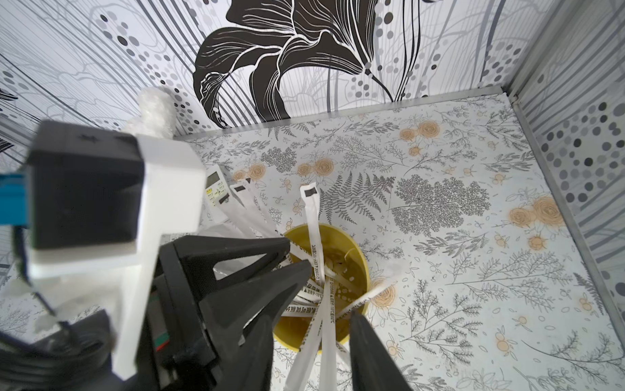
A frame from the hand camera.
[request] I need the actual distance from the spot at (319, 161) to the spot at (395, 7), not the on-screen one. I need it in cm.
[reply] 26.5 cm.
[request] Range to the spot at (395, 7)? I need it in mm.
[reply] 370 mm.
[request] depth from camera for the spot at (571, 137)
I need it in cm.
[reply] 37.5 cm.
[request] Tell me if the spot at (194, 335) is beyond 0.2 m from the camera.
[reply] Nope.
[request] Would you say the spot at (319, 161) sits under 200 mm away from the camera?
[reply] Nope.
